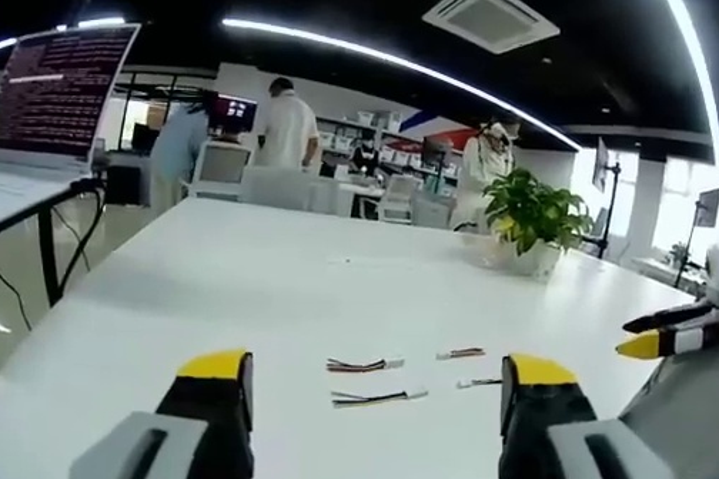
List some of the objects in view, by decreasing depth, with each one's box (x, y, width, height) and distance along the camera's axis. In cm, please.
- black computer monitor: [421, 137, 31, 30]; 476.5 cm
- black computer monitor: [131, 123, 29, 31]; 370.6 cm
- white office chair: [412, 192, 39, 38]; 337.7 cm
- white office chair: [360, 174, 62, 51]; 320.2 cm
- black computer monitor: [210, 96, 47, 38]; 291.7 cm
- white office chair: [185, 140, 66, 58]; 202.1 cm
- black computer monitor: [592, 138, 17, 54]; 184.1 cm
- white office chair: [308, 177, 32, 38]; 131.9 cm
- white office chair: [240, 167, 74, 44]; 125.0 cm
- green potted plant: [484, 168, 108, 110]; 81.7 cm

